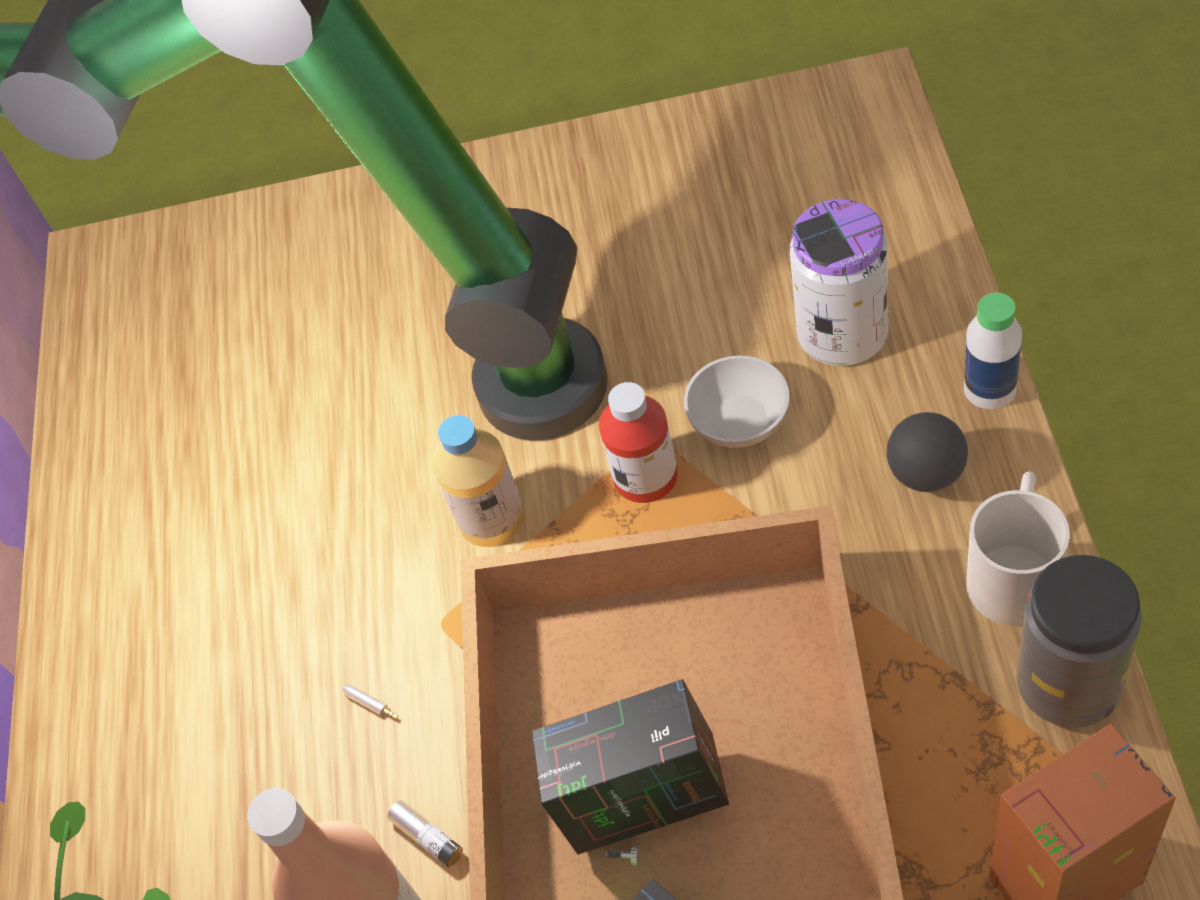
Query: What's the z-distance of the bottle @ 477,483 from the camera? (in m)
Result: 1.3 meters.
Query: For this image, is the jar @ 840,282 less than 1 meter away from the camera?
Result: No.
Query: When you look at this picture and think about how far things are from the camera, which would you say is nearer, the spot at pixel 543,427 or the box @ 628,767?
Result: The box @ 628,767.
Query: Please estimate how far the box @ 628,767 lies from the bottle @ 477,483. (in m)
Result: 0.3 meters.
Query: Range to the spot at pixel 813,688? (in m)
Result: 1.3 meters.
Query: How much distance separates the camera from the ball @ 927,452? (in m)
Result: 1.3 meters.
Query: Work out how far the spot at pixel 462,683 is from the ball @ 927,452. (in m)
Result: 0.4 meters.
